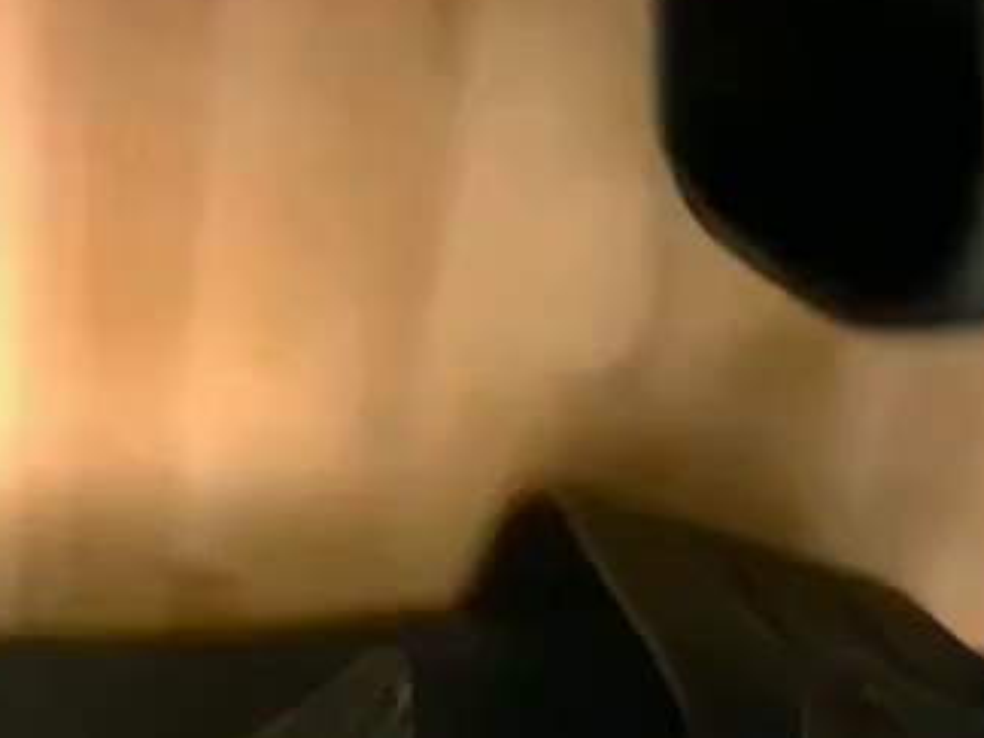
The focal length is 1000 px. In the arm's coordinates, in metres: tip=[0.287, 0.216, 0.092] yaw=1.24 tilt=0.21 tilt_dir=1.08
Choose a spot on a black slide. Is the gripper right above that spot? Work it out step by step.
Black slide: pixel (590, 636)
Going straight down, the gripper lands at: (495, 442)
Error right in the picture ≈ 0.015 m
Error up in the picture ≈ -0.034 m
Picture right, in the arm's axes = (cos(yaw), sin(yaw)) = (cos(1.24), sin(1.24)) = (0.325, 0.946)
Picture up, in the arm's axes = (-sin(yaw), cos(yaw)) = (-0.946, 0.325)
Move = error right · picture right + error up · picture up = 0.015 · (0.325, 0.946) + (-0.034) · (-0.946, 0.325) = (0.037, 0.003) m
Target = tip + move = (0.287, 0.216) + (0.037, 0.003) = (0.324, 0.219) m
Length of the move = √(0.037² + 0.003²) = 0.037 m
Lined up (within 0.02 m)? 0.037 ≥ 0.02, so no
